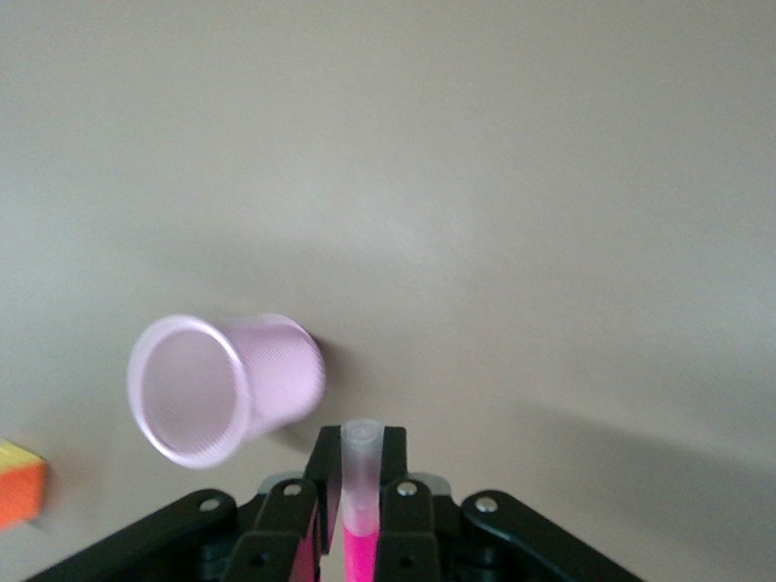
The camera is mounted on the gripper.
From this vantage point, how far off is the pink marker (mm)? Tell me briefly. Answer: The camera is 149 millimetres from the pink marker.
open gripper how much for the pink cup (mm)? Tell me briefly. Answer: Somewhere near 81 millimetres.
The length of the pink cup is what (mm)? Tell me briefly. Answer: My estimate is 133 millimetres.
